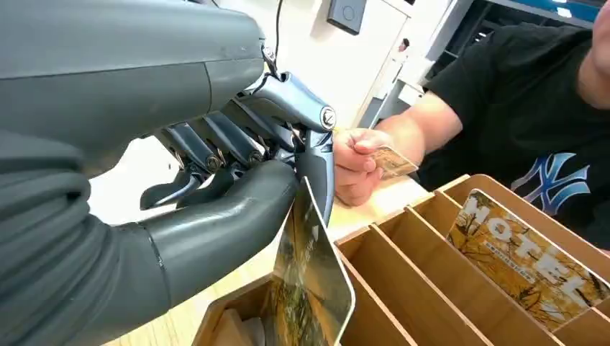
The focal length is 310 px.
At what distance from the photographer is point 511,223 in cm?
12.6

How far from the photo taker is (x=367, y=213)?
1.288ft

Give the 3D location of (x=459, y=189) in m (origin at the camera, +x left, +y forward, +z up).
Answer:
(-0.101, 0.203, -0.010)

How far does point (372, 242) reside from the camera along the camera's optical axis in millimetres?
165

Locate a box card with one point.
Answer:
[529, 259]

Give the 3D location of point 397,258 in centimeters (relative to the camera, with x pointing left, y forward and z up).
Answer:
(-4.6, 15.3, -4.1)

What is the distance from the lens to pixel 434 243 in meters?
0.164

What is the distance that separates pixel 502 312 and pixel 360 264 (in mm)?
68

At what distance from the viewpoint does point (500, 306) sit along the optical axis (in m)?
0.139

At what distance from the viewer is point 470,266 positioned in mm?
149

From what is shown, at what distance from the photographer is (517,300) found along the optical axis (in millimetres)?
137

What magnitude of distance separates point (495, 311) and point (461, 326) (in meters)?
0.024

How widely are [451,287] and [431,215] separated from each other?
48 mm

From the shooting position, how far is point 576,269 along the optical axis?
0.364 ft
